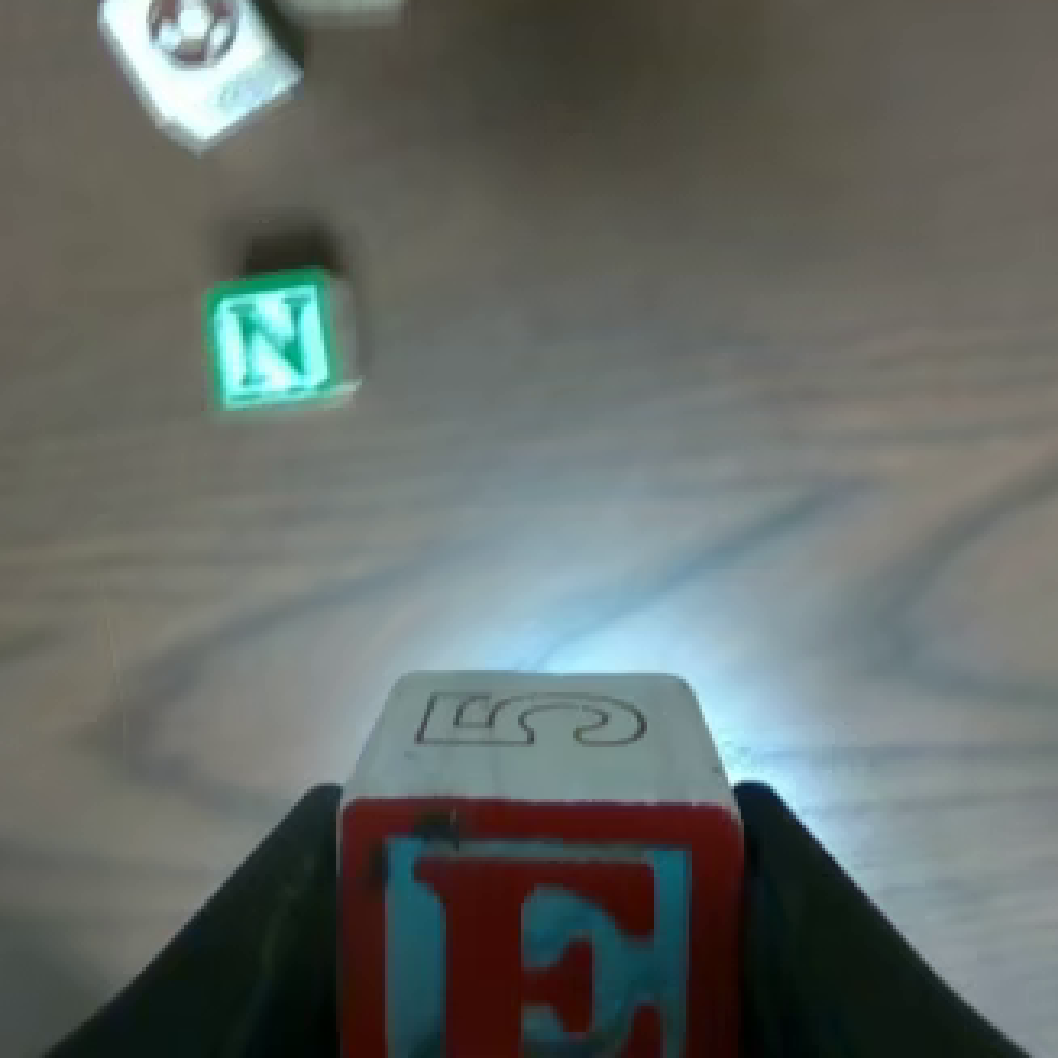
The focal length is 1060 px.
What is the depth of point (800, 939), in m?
0.067
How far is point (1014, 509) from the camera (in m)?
0.271
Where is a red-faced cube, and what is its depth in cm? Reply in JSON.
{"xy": [535, 816], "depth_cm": 7.4}
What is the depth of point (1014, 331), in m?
0.266
